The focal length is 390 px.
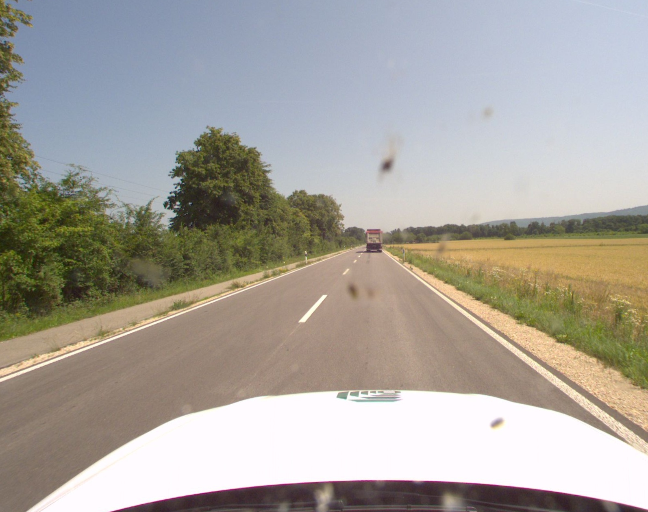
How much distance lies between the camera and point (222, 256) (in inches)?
976

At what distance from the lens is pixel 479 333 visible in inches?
254

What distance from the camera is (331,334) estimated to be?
270 inches

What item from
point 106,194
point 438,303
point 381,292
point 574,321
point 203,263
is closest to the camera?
point 574,321

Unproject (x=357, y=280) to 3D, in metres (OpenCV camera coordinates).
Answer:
(1.42, 0.99, 16.16)

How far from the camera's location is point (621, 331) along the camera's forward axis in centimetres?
613

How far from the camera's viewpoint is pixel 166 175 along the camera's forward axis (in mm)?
34710

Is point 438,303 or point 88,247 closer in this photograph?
point 438,303

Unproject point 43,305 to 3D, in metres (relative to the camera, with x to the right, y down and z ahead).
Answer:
(-7.90, 1.35, 12.19)

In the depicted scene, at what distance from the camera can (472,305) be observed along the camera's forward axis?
966 cm

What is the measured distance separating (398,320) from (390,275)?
10516mm

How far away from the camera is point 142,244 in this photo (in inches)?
681

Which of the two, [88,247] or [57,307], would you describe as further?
[88,247]

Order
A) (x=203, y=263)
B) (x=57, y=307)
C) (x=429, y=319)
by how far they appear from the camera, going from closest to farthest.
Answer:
(x=429, y=319), (x=57, y=307), (x=203, y=263)

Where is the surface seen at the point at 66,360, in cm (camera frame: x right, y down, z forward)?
(-377, 152, 635)

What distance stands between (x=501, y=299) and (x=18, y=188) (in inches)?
546

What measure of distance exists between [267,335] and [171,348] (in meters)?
1.48

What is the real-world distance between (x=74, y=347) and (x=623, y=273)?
18754 millimetres

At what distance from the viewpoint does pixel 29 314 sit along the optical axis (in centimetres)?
1194

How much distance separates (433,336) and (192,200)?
33738 millimetres

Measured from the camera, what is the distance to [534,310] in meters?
8.05

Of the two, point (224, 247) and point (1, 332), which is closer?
point (1, 332)

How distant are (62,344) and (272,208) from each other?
36.9 metres
